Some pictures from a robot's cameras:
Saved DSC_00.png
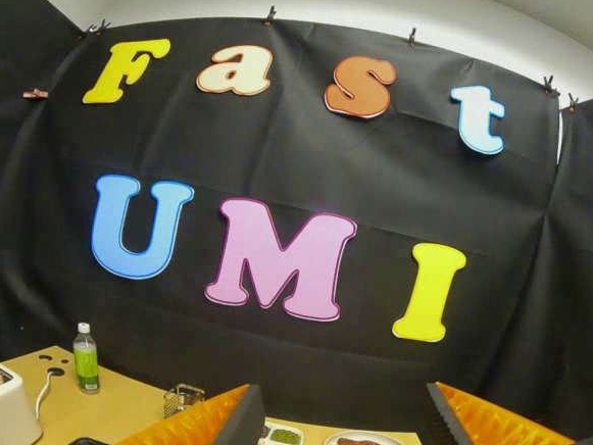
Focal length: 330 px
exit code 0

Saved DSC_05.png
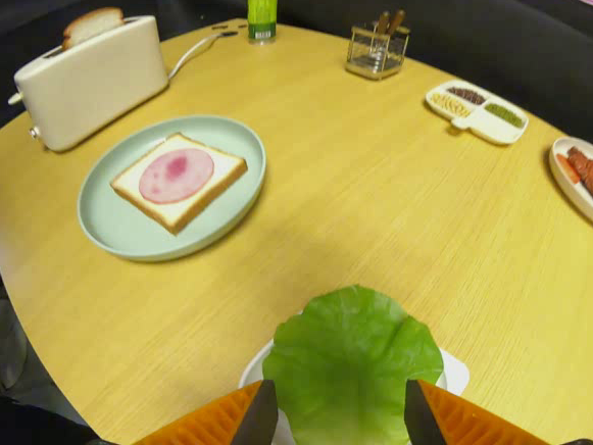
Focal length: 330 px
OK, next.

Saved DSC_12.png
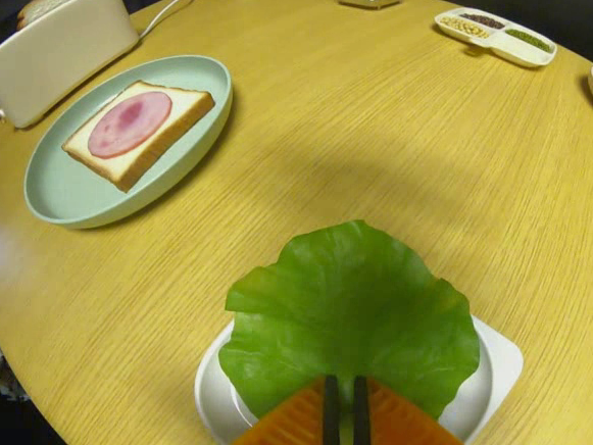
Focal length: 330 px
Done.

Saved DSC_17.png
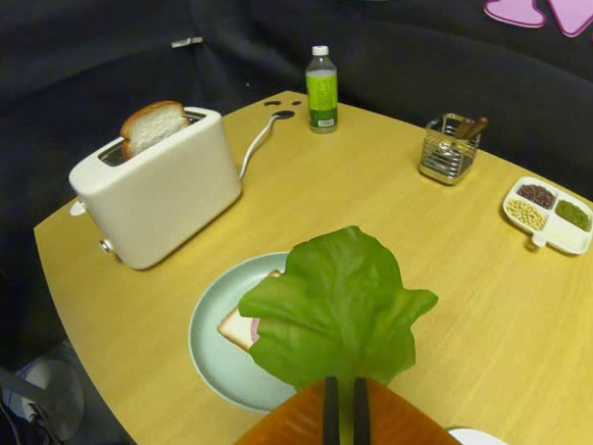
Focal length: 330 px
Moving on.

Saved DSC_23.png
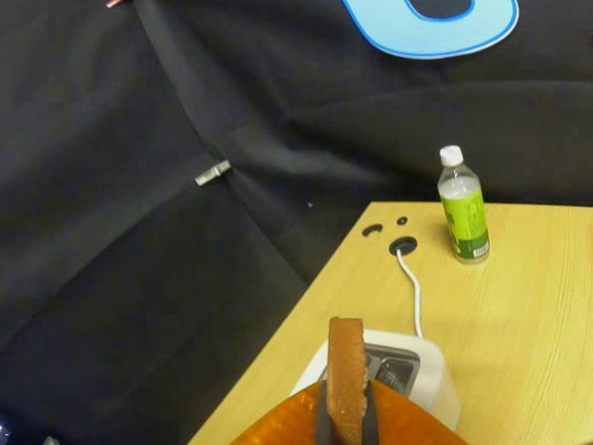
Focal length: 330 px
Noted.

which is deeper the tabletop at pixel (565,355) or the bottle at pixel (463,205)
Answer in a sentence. The bottle lies farther out.
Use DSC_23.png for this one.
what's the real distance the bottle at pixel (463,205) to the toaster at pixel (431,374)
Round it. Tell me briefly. Somewhere around 31 centimetres.
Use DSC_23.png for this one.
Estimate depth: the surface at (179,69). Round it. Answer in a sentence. I'd estimate 80 centimetres.
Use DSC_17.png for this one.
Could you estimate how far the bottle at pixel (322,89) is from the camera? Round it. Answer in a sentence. The camera is 61 centimetres from the bottle at pixel (322,89).
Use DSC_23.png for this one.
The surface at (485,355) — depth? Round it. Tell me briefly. Roughly 33 centimetres from the viewpoint.
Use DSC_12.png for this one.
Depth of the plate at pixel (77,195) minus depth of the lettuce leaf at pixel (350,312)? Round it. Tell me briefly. 9 centimetres more distance.
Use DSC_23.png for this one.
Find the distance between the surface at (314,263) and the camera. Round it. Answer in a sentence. The depth is 103 centimetres.
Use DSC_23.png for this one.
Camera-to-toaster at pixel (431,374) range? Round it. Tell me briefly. Roughly 20 centimetres from the viewpoint.
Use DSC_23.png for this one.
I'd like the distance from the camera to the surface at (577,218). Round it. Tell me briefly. Roughly 43 centimetres from the viewpoint.
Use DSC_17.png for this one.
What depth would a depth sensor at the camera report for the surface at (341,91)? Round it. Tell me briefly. Maybe 81 centimetres.
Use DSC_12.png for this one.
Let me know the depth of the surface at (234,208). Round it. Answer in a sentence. The camera is 22 centimetres from the surface at (234,208).
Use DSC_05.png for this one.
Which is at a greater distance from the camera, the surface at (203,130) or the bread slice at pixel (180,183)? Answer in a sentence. I think the surface at (203,130).
